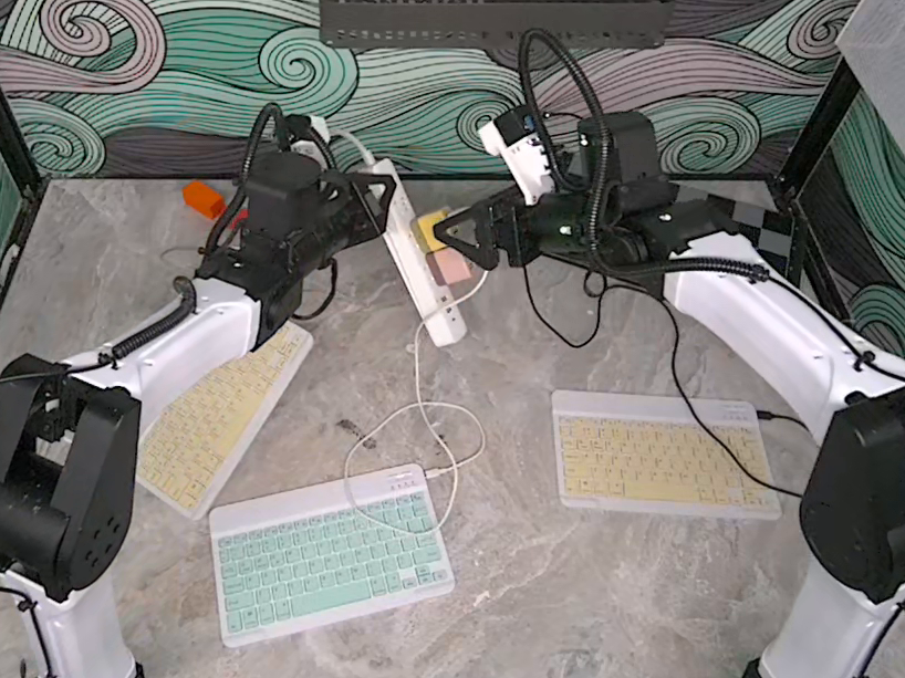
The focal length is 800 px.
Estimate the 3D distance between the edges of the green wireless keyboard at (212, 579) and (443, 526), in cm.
25.4
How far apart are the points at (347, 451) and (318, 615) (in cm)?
18.1
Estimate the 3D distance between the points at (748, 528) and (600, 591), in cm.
19.0
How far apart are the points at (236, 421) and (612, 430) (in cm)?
44.5
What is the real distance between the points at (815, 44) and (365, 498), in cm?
85.3
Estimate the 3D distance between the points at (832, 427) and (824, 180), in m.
0.842
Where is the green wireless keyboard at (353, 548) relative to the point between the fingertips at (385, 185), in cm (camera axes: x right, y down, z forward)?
-3.5, 39.8, -2.5
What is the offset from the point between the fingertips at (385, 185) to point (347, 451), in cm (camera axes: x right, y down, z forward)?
-4.4, 30.9, 3.9
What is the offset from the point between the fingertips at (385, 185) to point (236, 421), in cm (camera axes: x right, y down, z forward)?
-17.2, 27.1, 2.4
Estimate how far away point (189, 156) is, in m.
1.236
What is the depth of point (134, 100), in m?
1.157
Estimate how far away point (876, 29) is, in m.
0.993
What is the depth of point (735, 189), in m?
1.234
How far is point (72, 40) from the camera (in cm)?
110.3
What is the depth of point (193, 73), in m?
1.153
